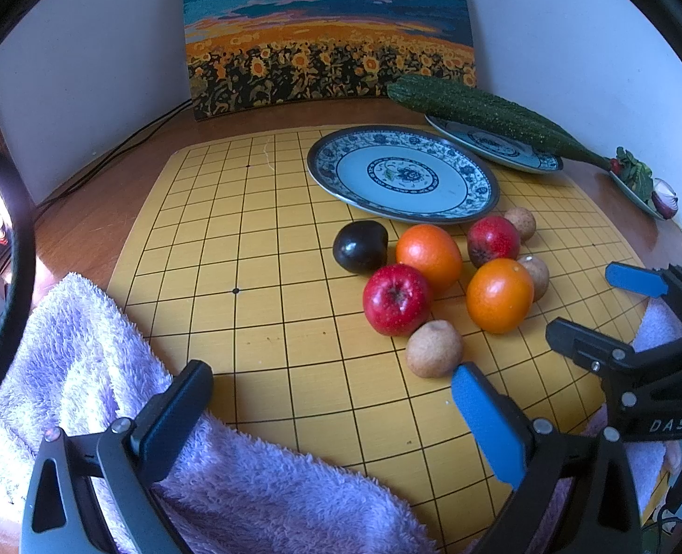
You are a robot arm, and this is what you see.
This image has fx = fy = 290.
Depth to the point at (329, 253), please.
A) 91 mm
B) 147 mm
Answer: B
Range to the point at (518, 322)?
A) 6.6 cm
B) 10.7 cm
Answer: B
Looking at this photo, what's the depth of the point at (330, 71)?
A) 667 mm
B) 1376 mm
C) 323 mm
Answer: C
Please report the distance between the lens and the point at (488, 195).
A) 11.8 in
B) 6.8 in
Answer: B
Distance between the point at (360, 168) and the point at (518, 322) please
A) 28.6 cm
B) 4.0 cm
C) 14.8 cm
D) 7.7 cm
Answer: C
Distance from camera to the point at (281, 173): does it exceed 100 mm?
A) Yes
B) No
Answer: A
